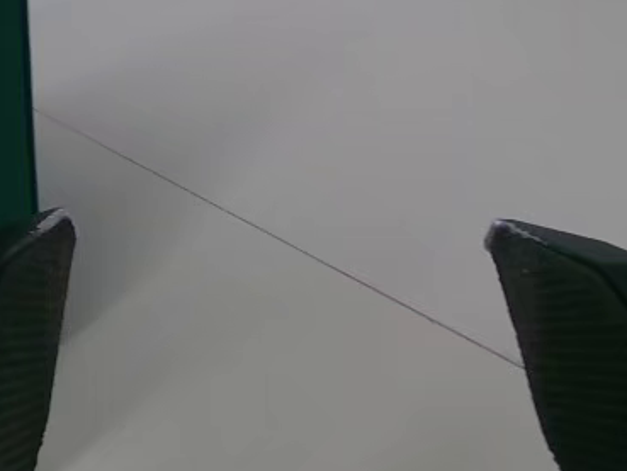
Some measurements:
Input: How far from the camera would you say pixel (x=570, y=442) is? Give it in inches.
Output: About 3.4 inches from the camera.
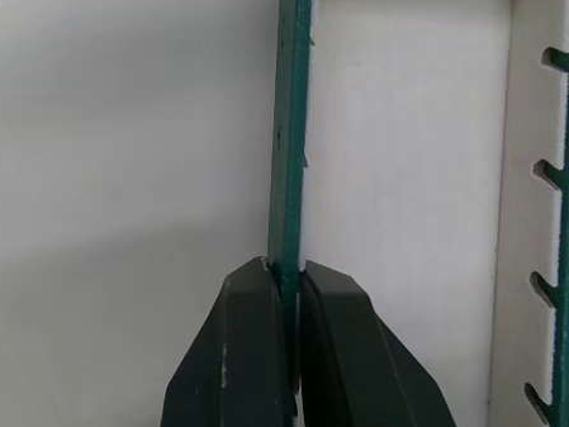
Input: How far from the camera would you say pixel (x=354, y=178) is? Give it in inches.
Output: About 4.7 inches from the camera.
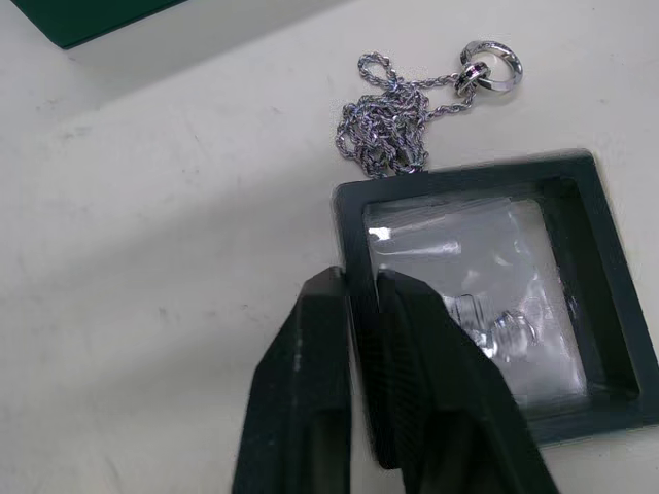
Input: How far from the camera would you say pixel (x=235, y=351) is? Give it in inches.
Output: About 4.1 inches from the camera.
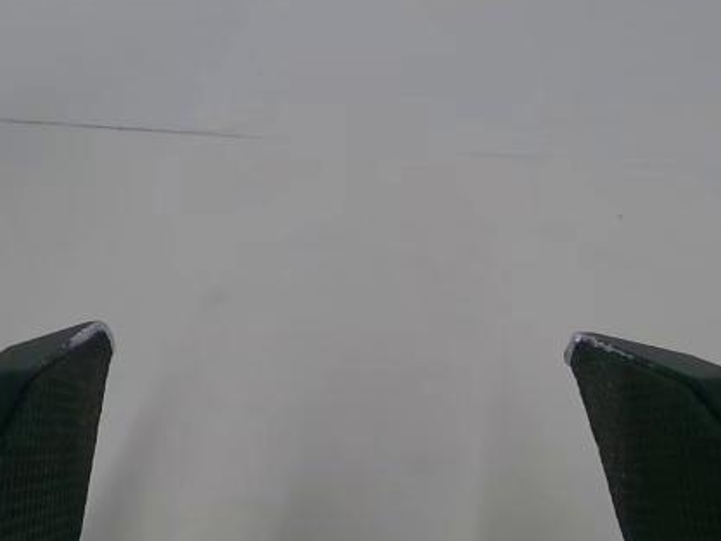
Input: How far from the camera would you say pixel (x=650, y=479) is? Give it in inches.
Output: About 3.3 inches from the camera.
